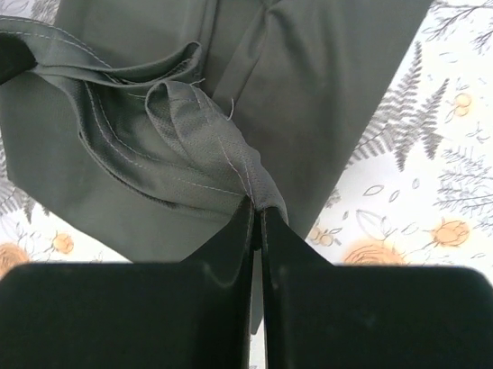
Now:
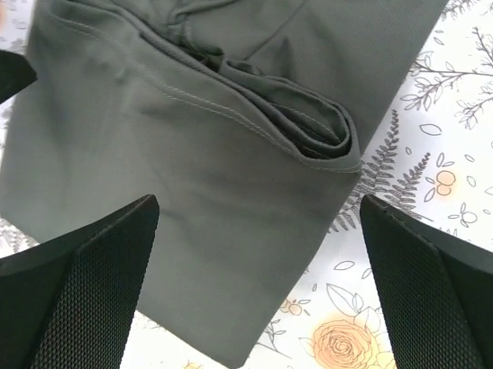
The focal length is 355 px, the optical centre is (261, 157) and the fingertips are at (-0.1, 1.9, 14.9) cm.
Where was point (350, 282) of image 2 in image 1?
[378, 206]
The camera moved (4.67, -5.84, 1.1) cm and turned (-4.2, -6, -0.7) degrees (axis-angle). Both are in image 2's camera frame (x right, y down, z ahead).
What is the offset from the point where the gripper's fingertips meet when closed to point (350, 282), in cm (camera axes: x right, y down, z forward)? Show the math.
Same point in image 1: (378, 206)
Lens distortion: small
Without the rotation = (378, 206) rotated by (4.2, 6, 0.7) degrees = (419, 183)
Disparity in y = 183 - 282 = -99 px
Pixels from centre = 183 - 157 = 26 px
Depth = (focal length * move down - pixels from centre * move ahead) / disparity = (355 * (-5.84) - 26 * 1.1) / (-99) = (-2073.2 - 28.6) / (-99) = -2101.8 / (-99) = 21.2 cm
Right of the camera = (x - centre x) * depth / focal length = (350 - 261) * 21.2 / 355 = 5.3 cm
Down from the camera = (y - centre y) * depth / focal length = (282 - 157) * 21.2 / 355 = 7.5 cm
From the fingertips = (right, down, depth) - fingertips = (5.3, 7.5, 21.2) - (-0.1, 1.9, 14.9) = (5.4, 5.6, 6.3) cm
Between the fingers? no
